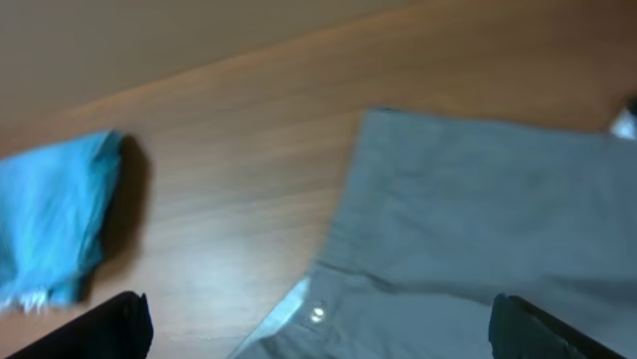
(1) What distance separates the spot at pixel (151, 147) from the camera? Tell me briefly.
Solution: Its depth is about 24.2 in.
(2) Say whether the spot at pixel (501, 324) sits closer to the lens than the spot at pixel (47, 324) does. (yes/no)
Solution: yes
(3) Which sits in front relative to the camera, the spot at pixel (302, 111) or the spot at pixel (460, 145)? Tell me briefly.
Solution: It's the spot at pixel (460, 145).
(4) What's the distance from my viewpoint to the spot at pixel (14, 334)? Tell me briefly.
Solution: It's about 23.4 in away.
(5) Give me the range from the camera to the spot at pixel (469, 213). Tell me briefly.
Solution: Around 16.6 in.
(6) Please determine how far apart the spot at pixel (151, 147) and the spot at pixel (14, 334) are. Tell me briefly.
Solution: They're about 12.5 in apart.
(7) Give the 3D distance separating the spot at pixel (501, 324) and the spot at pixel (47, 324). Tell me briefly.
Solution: approx 25.7 in
